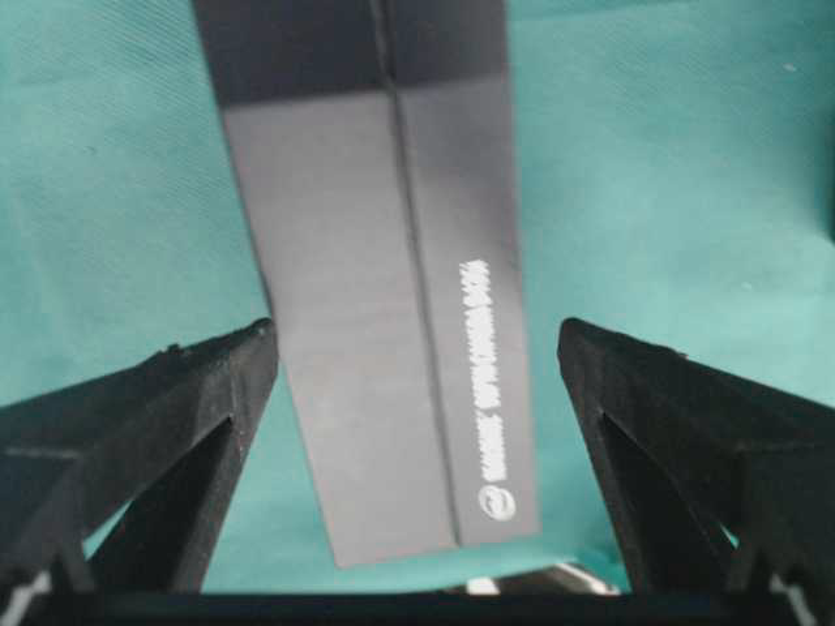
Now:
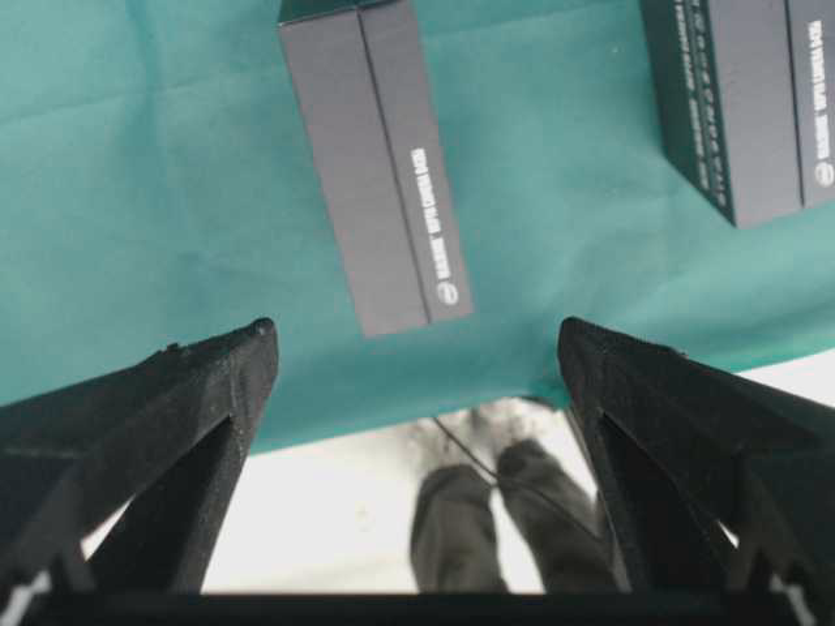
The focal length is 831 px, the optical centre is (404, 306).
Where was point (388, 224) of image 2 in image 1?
[400, 395]
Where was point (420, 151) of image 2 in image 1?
[478, 266]
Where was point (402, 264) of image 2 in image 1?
[422, 461]
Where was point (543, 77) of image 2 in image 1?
[664, 103]
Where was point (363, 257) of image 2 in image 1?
[348, 449]
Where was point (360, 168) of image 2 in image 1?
[353, 292]
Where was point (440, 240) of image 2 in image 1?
[495, 420]
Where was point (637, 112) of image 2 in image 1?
[803, 168]
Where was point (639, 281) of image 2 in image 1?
hidden
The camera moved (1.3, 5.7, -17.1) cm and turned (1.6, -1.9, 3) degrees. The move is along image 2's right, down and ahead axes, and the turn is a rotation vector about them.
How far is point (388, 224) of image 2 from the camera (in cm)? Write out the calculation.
In image 1: (400, 395)
Lens distortion: small
With the camera's turn undone = (400, 395) rotated by (-1.6, 1.9, -3) degrees = (433, 418)
Disparity in y = 418 - 224 = 194 px
Pixels from centre = 418 - 306 = 112 px
Depth = (focal length * move down - pixels from centre * move ahead) / disparity = (831 * 5.7 - 112 * (-17.1)) / 194 = (4736.7 - (-1915.2)) / 194 = 6651.9 / 194 = 34.3 cm
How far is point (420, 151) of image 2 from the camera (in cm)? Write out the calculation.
In image 1: (478, 266)
Lens distortion: small
With the camera's turn undone = (478, 266) rotated by (-1.6, 1.9, -3) degrees = (504, 285)
Disparity in y = 285 - 151 = 134 px
Pixels from centre = 285 - 306 = -21 px
Depth = (focal length * move down - pixels from centre * move ahead) / disparity = (831 * 5.7 - (-21) * (-17.1)) / 134 = (4736.7 - 359.1) / 134 = 4377.6 / 134 = 32.7 cm
